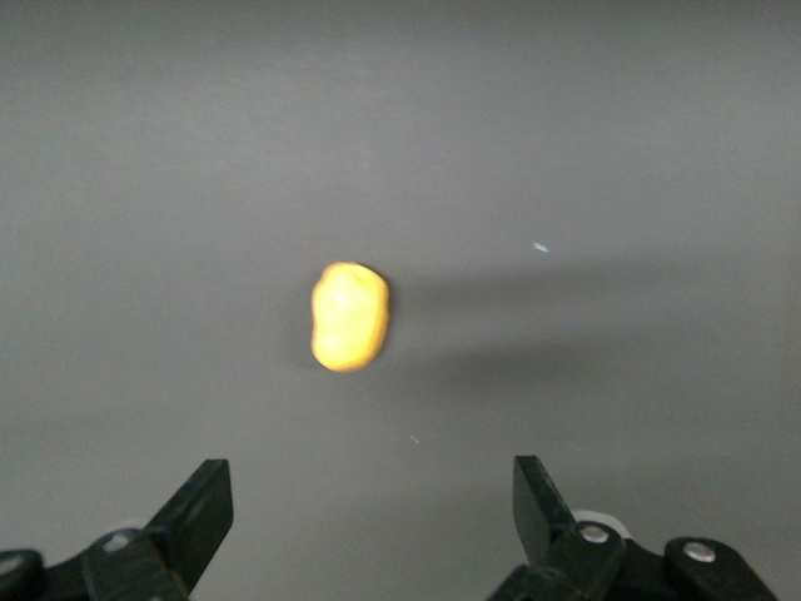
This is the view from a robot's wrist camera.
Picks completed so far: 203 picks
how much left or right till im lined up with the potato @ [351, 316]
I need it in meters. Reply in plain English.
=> Measured sideways from the fingers, the position of the potato @ [351, 316] is 0.034m left.
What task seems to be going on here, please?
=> Reaching to pick something up
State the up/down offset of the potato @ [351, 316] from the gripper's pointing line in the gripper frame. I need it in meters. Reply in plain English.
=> To bring the jaws onto the potato @ [351, 316] vertically in the wrist view, the gripper should travel 0.033m up.
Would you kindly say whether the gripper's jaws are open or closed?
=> Wide open
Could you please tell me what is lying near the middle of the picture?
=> It is a smooth, rounded yellow-orange lump that looks like a small potato.
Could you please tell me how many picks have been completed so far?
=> So far, 203 picks have been completed.
